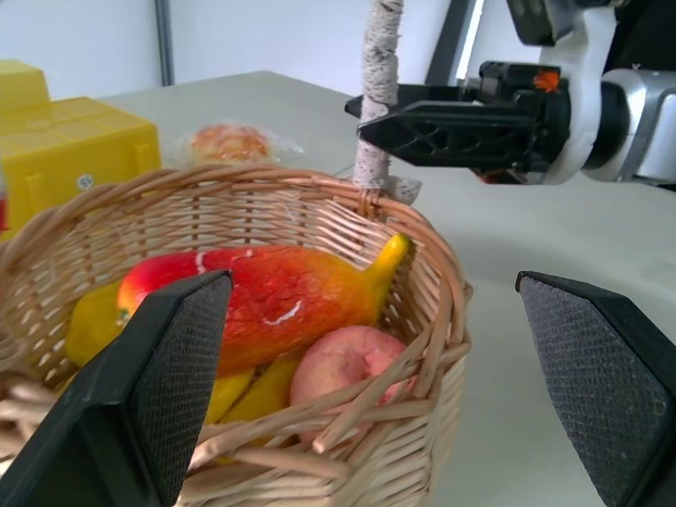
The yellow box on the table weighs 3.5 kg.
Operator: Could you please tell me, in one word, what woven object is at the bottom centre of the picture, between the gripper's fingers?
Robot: Basket
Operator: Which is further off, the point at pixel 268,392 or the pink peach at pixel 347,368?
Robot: The point at pixel 268,392.
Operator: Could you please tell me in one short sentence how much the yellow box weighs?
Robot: The yellow box weighs 3.5 kg.
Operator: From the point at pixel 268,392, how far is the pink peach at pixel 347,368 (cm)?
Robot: 4.8 cm.
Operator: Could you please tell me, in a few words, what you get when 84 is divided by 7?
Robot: It is twelve.
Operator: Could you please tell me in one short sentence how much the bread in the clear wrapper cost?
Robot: I can't tell from the photo how much it cost.
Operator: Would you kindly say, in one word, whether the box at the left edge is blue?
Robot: No
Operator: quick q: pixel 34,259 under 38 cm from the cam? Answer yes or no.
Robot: Yes.
